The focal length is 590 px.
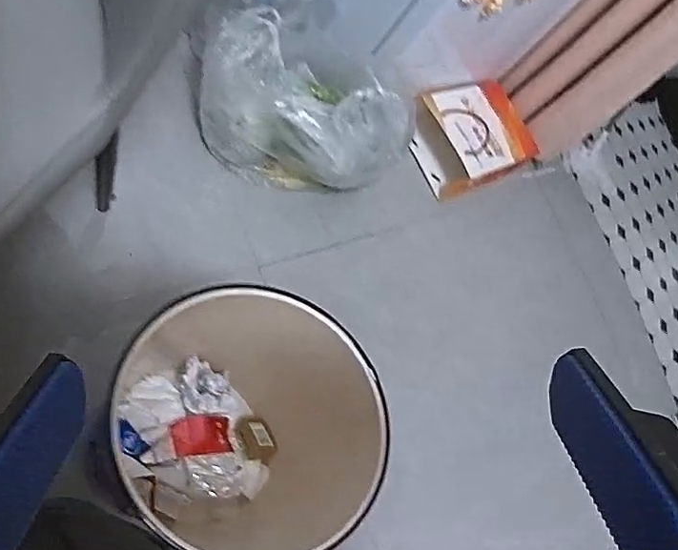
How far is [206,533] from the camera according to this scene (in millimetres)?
524

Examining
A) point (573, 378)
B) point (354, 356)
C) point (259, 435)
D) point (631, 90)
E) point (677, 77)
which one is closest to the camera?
point (573, 378)

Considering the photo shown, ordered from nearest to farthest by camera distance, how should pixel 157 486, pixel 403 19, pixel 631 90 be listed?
pixel 157 486, pixel 403 19, pixel 631 90

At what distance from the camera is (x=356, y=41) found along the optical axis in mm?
1054

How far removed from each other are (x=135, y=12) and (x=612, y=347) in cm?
131.7

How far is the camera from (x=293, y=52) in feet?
2.937

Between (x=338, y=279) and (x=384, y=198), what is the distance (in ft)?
0.713

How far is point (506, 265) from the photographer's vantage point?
4.139 feet

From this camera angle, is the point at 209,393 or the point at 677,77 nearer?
the point at 209,393

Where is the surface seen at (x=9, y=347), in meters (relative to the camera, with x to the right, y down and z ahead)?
(-0.473, 0.119, 0.751)

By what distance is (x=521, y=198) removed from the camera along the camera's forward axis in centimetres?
136.3

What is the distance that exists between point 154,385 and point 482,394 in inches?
26.81

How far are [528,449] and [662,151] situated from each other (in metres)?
1.317

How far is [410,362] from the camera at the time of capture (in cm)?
106.2

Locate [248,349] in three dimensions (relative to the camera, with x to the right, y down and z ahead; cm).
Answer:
(-9.3, 7.8, 60.4)

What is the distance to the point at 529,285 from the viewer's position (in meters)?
1.276

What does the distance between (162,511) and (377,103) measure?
0.647 metres

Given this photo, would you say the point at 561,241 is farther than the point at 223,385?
Yes

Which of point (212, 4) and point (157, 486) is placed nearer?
point (157, 486)

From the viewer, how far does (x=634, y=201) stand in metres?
1.624

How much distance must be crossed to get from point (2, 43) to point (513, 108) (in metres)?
1.141

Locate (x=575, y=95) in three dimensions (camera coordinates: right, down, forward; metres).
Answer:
(0.533, -0.385, 1.190)

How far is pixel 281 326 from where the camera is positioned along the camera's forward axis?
54.7 centimetres
